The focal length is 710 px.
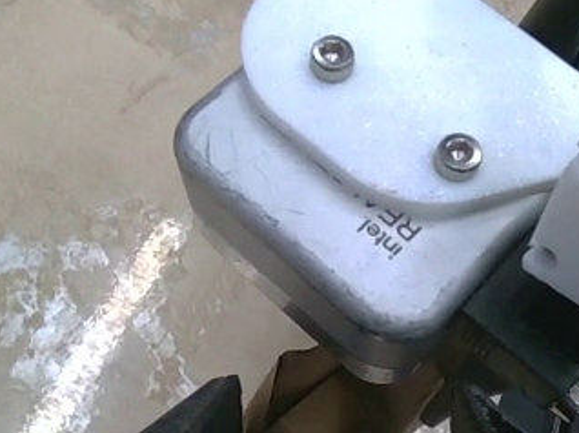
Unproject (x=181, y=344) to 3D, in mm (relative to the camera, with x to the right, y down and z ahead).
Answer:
(-48, 58, 323)

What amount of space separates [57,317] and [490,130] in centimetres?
26.9

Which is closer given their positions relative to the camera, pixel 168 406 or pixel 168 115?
pixel 168 406

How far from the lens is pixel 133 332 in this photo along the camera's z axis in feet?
1.051

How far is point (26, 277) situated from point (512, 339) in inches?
11.03

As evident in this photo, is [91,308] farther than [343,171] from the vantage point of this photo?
Yes

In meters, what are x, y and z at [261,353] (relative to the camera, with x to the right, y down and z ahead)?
(-0.013, 0.064, 0.330)

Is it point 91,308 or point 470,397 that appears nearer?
point 470,397

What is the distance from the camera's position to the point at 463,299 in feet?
0.256

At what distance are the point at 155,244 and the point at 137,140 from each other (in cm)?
5.7

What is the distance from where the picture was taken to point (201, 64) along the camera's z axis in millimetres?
396

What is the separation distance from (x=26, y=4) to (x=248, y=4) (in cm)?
11.6

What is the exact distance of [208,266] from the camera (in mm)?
343

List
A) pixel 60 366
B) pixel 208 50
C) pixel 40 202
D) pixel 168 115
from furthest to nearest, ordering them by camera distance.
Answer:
1. pixel 208 50
2. pixel 168 115
3. pixel 40 202
4. pixel 60 366

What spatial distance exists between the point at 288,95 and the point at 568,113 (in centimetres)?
3.3

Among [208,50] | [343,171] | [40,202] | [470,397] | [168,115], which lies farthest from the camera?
[208,50]

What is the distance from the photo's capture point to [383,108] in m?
0.083

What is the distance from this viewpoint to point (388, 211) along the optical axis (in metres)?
0.081

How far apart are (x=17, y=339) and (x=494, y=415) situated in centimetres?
24.2

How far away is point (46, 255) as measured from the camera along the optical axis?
32.7 centimetres

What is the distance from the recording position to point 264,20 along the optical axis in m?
0.090

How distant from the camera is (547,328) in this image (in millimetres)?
76

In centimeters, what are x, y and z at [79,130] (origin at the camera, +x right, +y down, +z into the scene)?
(-9.9, -4.0, 36.0)
